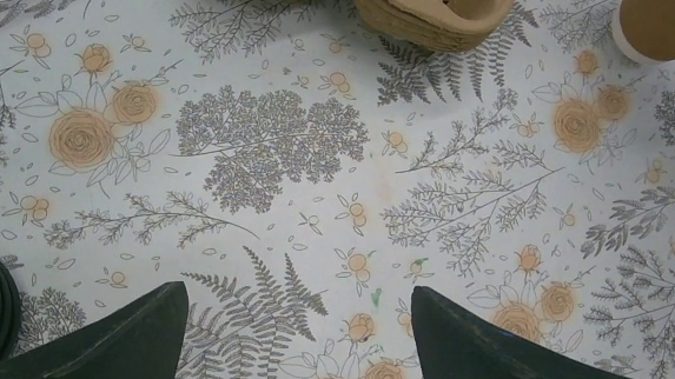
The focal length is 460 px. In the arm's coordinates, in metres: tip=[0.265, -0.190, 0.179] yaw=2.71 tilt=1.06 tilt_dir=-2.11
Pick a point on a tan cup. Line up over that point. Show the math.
Tan cup: pixel (649, 19)
Where the gripper would land: (251, 309)
Gap right in the picture ≈ 0.281 m
Gap up in the picture ≈ 0.213 m
Picture right, in the arm's axes = (cos(yaw), sin(yaw)) = (cos(2.71), sin(2.71)) = (-0.908, 0.418)
Picture up, in the arm's axes = (-sin(yaw), cos(yaw)) = (-0.418, -0.908)
Move = gap right × picture right + gap up × picture up = 0.281 × (-0.908, 0.418) + 0.213 × (-0.418, -0.908) = (-0.344, -0.076) m
Goal = tip + move = (0.265, -0.190) + (-0.344, -0.076) = (-0.079, -0.266) m
Distance to move = √((-0.344)² + (-0.076)²) = 0.352 m
Lined up before the move (within 0.02 m)? 0.352 ≥ 0.02, so no
